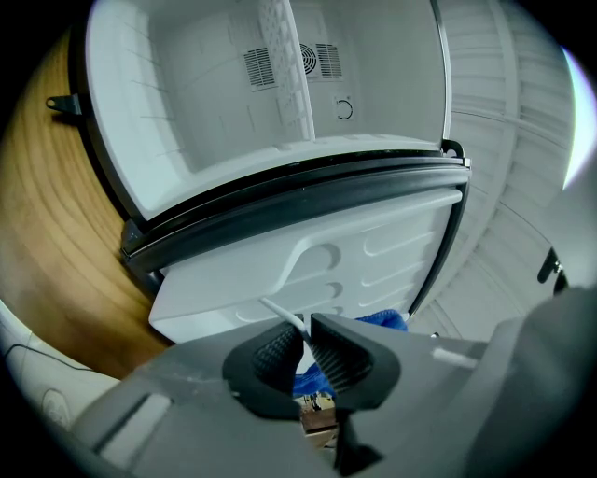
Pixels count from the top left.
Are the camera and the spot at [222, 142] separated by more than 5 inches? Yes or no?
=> yes
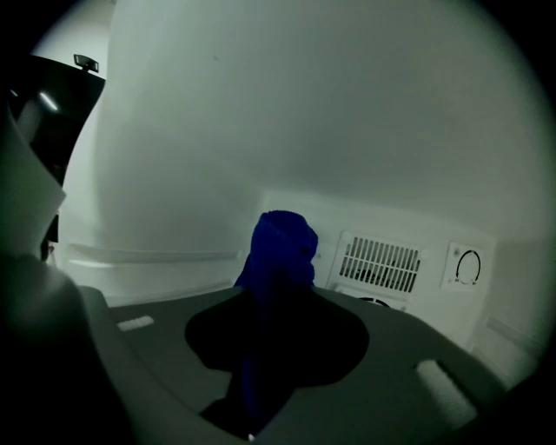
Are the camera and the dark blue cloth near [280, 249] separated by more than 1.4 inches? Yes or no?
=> yes
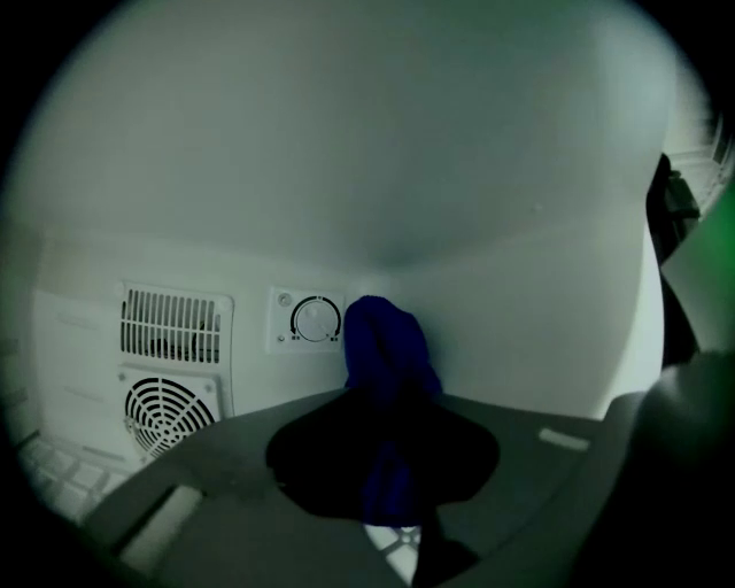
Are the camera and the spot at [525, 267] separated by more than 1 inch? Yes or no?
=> yes
